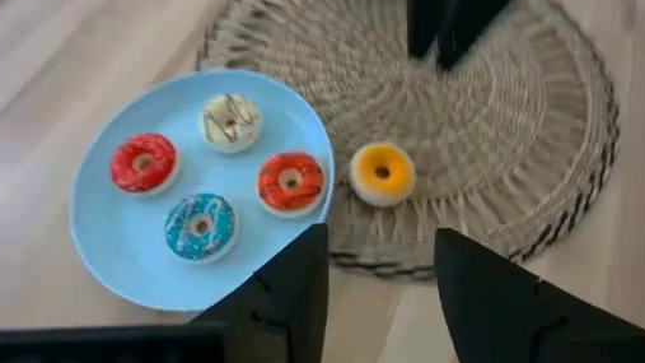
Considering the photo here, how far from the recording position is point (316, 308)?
0.08 meters

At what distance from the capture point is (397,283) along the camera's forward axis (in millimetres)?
291

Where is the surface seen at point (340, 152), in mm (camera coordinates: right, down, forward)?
(15, -24, 336)

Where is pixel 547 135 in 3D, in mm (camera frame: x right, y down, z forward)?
(192, -39, 337)

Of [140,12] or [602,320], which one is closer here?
[602,320]

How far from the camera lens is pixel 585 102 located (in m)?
0.35

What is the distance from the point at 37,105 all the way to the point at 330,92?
0.25m

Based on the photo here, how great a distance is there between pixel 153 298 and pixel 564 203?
1.010ft

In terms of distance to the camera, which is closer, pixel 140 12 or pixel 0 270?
pixel 0 270

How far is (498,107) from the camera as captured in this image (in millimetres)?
350

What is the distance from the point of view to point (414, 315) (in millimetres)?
282

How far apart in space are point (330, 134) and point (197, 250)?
5.44 inches

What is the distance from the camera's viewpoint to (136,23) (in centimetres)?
40.8

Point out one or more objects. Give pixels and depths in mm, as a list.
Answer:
- red donut (144, 161): 318 mm

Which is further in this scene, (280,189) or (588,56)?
(588,56)

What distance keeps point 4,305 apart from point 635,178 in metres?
0.48

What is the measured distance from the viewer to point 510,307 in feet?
0.22

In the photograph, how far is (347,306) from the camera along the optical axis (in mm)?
286
